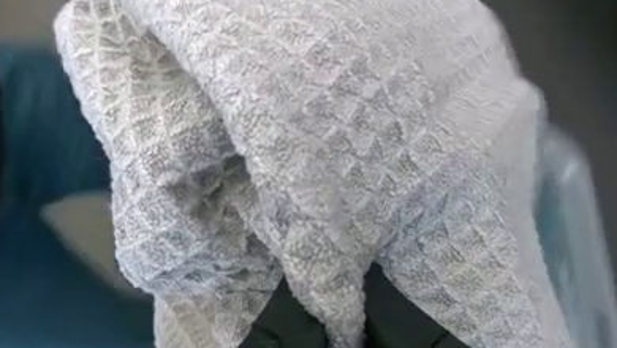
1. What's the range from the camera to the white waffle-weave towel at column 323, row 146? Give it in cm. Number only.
9.0
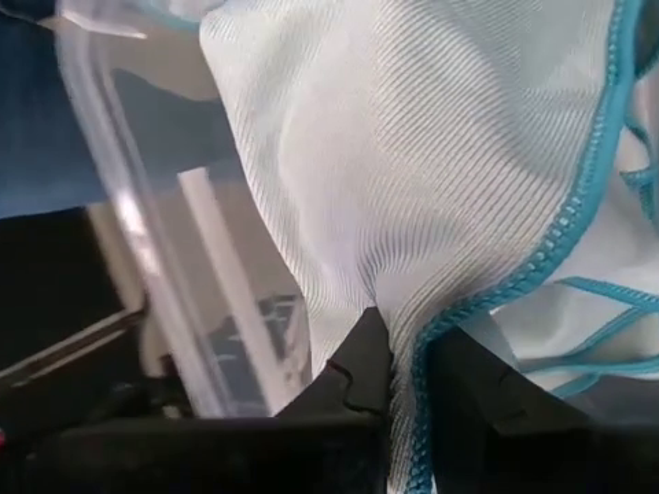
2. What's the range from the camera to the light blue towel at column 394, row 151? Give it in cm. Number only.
10.7
